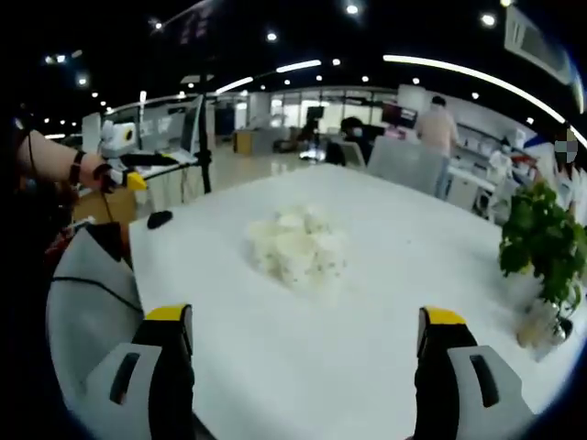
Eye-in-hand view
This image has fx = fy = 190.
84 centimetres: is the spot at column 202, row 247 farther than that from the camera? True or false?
False
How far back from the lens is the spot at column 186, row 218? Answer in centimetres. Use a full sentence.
Seen from the camera, the spot at column 186, row 218 lies at a depth of 54.3 centimetres.
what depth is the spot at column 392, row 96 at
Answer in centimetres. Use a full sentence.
Seen from the camera, the spot at column 392, row 96 lies at a depth of 415.3 centimetres.
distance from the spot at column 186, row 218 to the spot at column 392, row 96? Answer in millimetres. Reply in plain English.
Straight-line distance, the spot at column 186, row 218 to the spot at column 392, row 96: 5774 millimetres.
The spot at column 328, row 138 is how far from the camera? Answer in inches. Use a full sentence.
In this image, the depth of the spot at column 328, row 138 is roughly 188.9 inches.
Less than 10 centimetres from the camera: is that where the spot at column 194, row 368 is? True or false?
False
